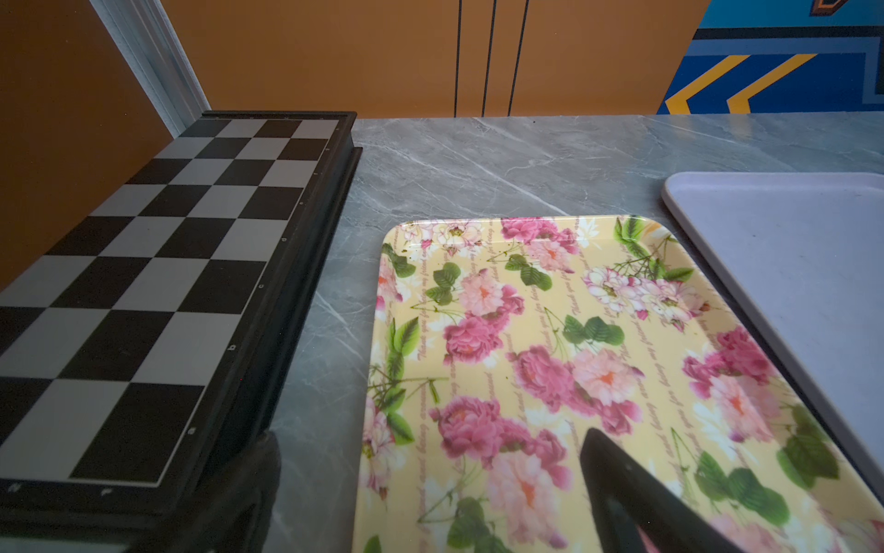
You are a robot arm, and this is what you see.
Q: Need to know: does aligning with the flowered tray @ [550, 327] require a leftward move of the jaws? True or false?
A: false
Q: How far to go forward till I'm level with the flowered tray @ [550, 327]?
A: 95 mm
